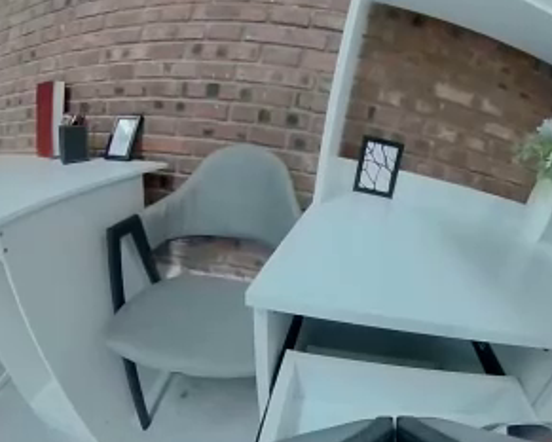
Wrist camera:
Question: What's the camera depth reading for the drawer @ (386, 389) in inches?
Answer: 12.8 in.

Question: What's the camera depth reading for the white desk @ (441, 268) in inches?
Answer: 13.6 in.

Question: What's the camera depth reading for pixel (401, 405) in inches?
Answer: 12.7 in.

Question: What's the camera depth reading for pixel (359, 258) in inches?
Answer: 14.1 in.

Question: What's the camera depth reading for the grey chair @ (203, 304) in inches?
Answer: 30.8 in.

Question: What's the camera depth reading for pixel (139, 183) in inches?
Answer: 35.4 in.

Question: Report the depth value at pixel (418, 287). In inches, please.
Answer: 11.5 in.

